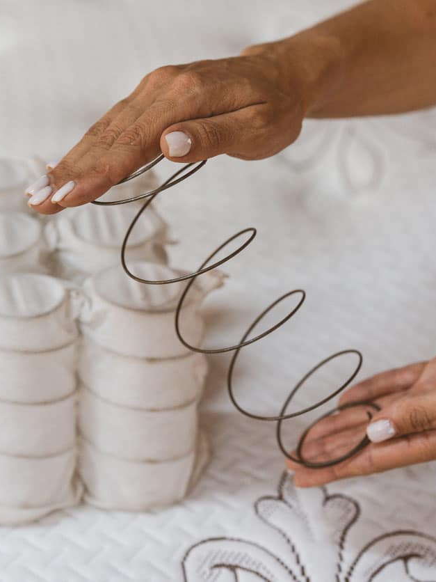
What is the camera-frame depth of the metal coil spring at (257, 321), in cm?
56.8
